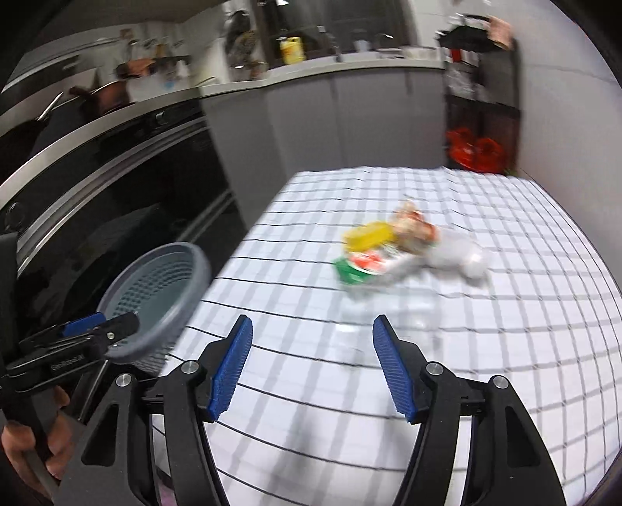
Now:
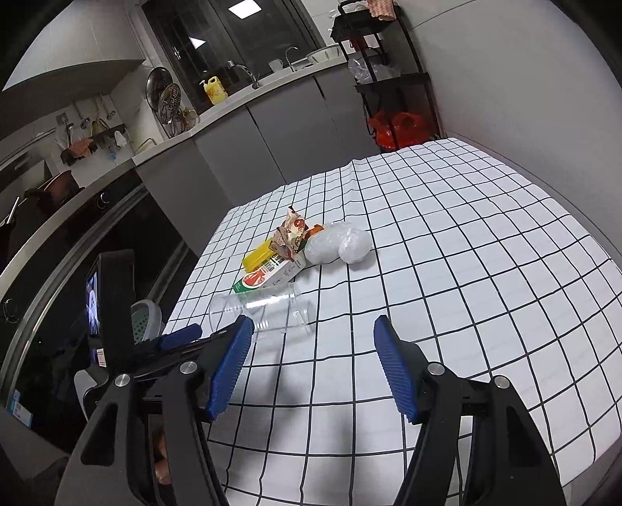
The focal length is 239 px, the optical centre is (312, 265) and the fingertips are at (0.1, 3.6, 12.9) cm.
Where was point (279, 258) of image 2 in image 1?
[398, 248]
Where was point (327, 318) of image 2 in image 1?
[449, 328]
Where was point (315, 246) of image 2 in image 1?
[442, 248]
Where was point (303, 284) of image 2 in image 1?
[417, 284]
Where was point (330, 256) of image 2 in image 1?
[452, 263]
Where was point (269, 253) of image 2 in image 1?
[385, 238]
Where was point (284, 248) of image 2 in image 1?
[417, 240]
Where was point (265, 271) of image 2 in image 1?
[382, 258]
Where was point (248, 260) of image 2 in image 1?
[360, 239]
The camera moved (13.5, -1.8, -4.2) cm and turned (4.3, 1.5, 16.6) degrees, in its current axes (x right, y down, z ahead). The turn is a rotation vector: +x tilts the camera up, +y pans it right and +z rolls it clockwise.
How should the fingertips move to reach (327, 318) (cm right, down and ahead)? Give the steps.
Same point in image 1: (449, 328)
Lens distortion: too large to triangulate
Depth by eye ≈ 25.3 cm
Right of the camera = (x - centre x) · depth / focal length = (327 - 312) · 25.3 / 239 = 1.6 cm
Down from the camera = (y - centre y) · depth / focal length = (318 - 265) · 25.3 / 239 = 5.6 cm
Offset = (right, down, depth) - fingertips = (1.6, 5.6, 25.3) - (0.1, 3.6, 12.9) = (1.5, 2.0, 12.4) cm
Between the fingers? no
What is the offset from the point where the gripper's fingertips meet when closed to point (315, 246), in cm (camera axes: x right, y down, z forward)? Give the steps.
Same point in image 1: (442, 248)
Lens distortion: too large to triangulate
Depth by eye ≈ 29.3 cm
Right of the camera = (x - centre x) · depth / focal length = (315 - 312) · 29.3 / 239 = 0.4 cm
Down from the camera = (y - centre y) · depth / focal length = (246 - 265) · 29.3 / 239 = -2.3 cm
Offset = (right, down, depth) - fingertips = (0.4, -2.3, 29.3) - (0.1, 3.6, 12.9) = (0.3, -5.9, 16.4) cm
Between the fingers? no
